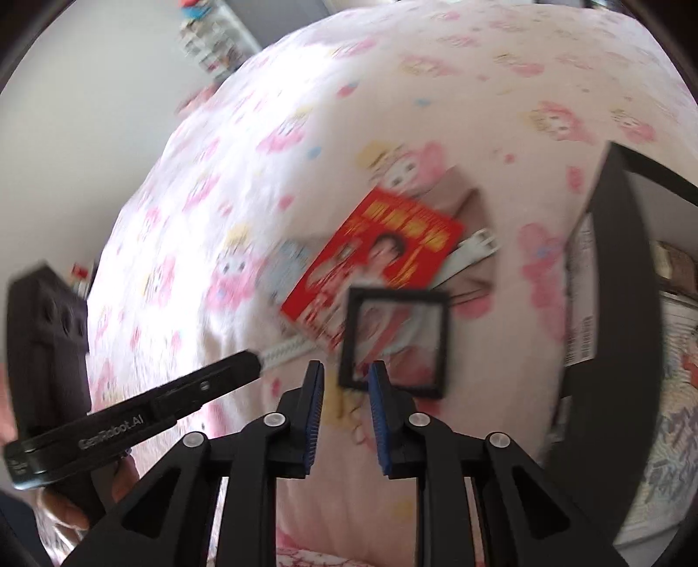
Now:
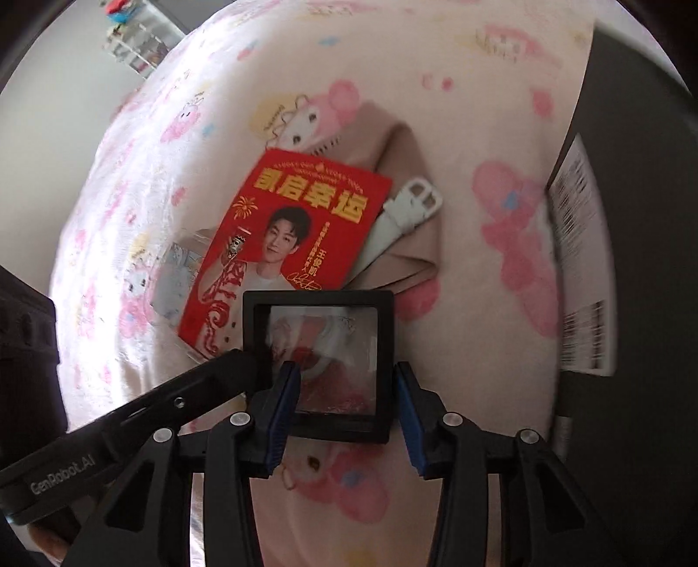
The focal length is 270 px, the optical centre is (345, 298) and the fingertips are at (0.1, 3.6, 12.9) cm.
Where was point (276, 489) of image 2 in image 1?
[344, 445]
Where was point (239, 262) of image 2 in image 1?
[348, 264]
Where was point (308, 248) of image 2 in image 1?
[403, 263]
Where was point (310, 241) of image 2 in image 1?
[404, 259]
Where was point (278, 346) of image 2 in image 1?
[370, 328]
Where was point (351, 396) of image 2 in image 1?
[420, 367]
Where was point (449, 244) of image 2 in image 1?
[501, 274]
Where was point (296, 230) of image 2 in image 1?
[395, 249]
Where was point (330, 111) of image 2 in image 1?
[424, 166]
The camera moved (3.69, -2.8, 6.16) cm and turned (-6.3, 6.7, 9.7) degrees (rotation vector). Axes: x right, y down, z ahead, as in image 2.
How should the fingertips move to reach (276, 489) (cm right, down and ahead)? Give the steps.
Same point in image 1: (344, 445)
Lens distortion: too large to triangulate
Depth by eye ≈ 13.2 cm
Right of the camera ≈ -4.3 cm
Down from the camera ≈ 11.8 cm
From the fingertips = (right, down, depth) - fingertips = (-4.3, 11.8, 13.2) - (0.1, 3.6, 12.9) = (-4.4, 8.2, 0.3) cm
Between the fingers? no
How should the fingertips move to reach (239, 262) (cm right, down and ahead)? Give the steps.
Same point in image 1: (348, 264)
Lens distortion: too large to triangulate
Depth by eye ≈ 14.8 cm
Right of the camera ≈ -6.2 cm
Down from the camera ≈ -2.1 cm
From the fingertips = (right, down, depth) - fingertips = (-6.2, -2.1, 14.8) - (0.1, 3.6, 12.9) = (-6.3, -5.7, 1.9) cm
Between the fingers? no
